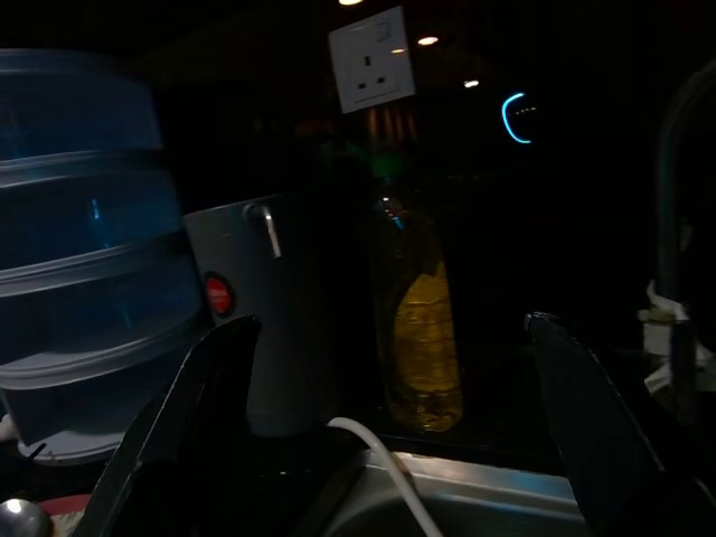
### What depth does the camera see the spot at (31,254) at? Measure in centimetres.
45.9

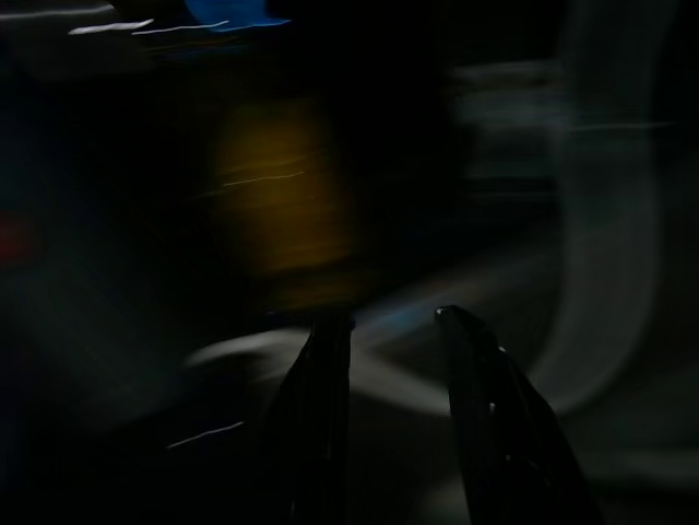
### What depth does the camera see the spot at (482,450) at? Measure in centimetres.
7.4

